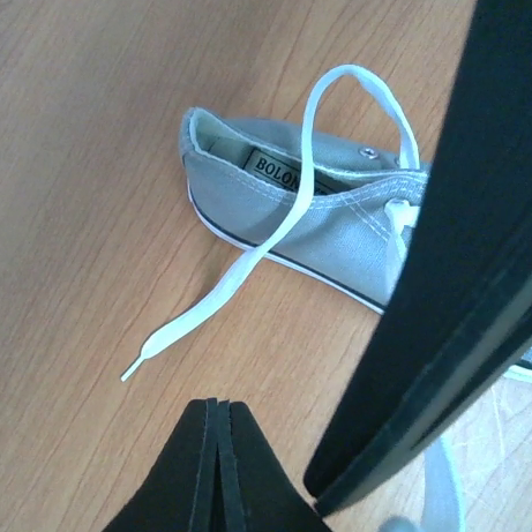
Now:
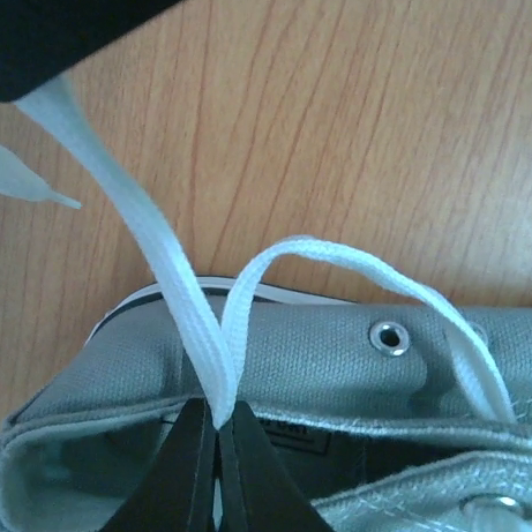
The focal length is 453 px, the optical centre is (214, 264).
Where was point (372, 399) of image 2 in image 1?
[353, 168]
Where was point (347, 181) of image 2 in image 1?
[364, 104]
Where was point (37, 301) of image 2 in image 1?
[167, 125]
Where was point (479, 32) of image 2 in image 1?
[454, 45]
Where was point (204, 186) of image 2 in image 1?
[285, 86]
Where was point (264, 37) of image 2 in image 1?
[341, 16]
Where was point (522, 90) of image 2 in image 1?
hidden
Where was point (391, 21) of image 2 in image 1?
[410, 27]
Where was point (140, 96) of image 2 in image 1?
[263, 28]
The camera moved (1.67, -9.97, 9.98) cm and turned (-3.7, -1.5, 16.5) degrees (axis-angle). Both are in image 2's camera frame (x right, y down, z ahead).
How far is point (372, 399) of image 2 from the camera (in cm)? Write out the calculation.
Same point in image 1: (353, 168)
Lens distortion: small
Corrected for the turn = (353, 168) rotated by (3.7, 1.5, -16.5) degrees = (330, 98)
Parallax in y = 98 − 399 = -301 px
Pixels from centre = 98 − 264 = -166 px
Depth = (focal length × move down − pixels from centre × move ahead) ÷ parallax = (453 × (-9.97) − (-166) × 9.98) ÷ (-301) = (-4516.41 − (-1656.68)) ÷ (-301) = -2859.73 ÷ (-301) = 9.5 cm
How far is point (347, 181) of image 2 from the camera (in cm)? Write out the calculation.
Same point in image 1: (364, 104)
Lens distortion: small
Corrected for the turn = (364, 104) rotated by (3.7, 1.5, -16.5) degrees = (324, 30)
Parallax in y = 30 − 181 = -151 px
Pixels from centre = 30 − 264 = -234 px
Depth = (focal length × move down − pixels from centre × move ahead) ÷ parallax = (453 × (-9.97) − (-234) × 9.98) ÷ (-151) = (-4516.41 − (-2335.32)) ÷ (-151) = -2181.09 ÷ (-151) = 14.4 cm
